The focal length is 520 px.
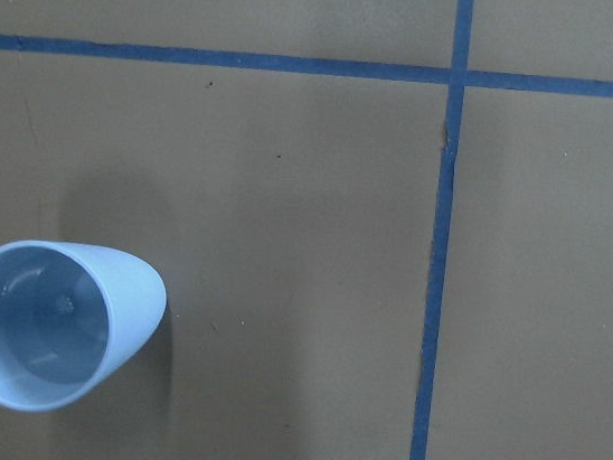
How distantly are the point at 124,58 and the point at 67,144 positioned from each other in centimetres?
6.8

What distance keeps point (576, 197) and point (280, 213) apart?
7.43 inches

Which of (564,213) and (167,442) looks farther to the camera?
(167,442)

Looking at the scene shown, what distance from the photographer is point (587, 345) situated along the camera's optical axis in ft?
1.055

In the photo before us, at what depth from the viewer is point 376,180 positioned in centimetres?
33.1

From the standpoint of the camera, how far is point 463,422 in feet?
1.076

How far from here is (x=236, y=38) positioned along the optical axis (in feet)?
1.108

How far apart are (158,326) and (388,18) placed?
0.248 m

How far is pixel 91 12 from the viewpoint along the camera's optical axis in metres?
0.345

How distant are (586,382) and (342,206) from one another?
19.3cm

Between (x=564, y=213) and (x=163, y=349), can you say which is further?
(x=163, y=349)

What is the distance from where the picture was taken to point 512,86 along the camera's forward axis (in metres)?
0.324

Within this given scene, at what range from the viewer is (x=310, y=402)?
336 millimetres

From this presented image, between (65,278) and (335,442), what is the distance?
0.199 metres

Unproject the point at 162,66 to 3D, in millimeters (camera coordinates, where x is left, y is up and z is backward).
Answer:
(93, 106, -341)

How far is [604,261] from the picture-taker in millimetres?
320

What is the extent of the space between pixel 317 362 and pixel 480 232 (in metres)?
0.135

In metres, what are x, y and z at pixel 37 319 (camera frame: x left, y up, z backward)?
(0.155, -0.052, -0.304)

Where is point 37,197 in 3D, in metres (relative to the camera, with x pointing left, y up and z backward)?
(0.177, 0.021, -0.348)

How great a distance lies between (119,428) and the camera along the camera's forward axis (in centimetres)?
34.6
